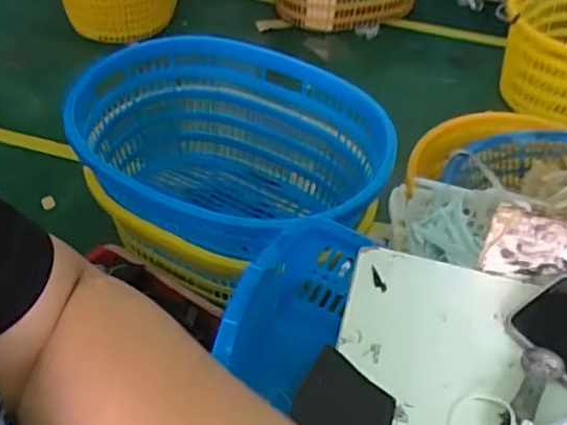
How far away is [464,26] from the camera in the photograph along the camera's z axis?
2.378 meters

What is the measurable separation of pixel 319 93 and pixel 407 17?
1.051 meters

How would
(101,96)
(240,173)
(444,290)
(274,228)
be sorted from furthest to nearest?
1. (240,173)
2. (101,96)
3. (274,228)
4. (444,290)

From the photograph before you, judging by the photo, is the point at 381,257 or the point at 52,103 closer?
the point at 381,257

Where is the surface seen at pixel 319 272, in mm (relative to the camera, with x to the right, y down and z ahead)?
(55, 94, 978)

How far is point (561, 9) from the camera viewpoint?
2.125m

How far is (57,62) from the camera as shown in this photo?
2.103 m

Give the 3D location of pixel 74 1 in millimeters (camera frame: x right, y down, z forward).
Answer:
(-688, -693, 2028)

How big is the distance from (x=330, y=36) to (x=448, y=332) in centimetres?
189.0

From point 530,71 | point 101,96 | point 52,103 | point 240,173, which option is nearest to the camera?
point 101,96

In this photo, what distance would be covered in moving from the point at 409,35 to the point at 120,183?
1.436 metres

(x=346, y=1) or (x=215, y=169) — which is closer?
(x=215, y=169)

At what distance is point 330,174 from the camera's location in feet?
4.694

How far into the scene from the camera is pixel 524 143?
4.400 feet

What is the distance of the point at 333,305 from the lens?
0.999 meters

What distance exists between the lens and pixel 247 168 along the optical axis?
154.0 cm

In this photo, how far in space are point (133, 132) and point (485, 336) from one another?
1070 millimetres

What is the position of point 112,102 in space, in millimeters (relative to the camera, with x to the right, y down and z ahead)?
(-381, -245, 1378)

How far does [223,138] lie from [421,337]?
3.563 ft

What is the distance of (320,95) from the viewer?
1.370m

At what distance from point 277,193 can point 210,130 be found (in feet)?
0.727

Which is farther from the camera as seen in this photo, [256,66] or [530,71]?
[530,71]

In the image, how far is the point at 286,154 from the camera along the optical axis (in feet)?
4.852
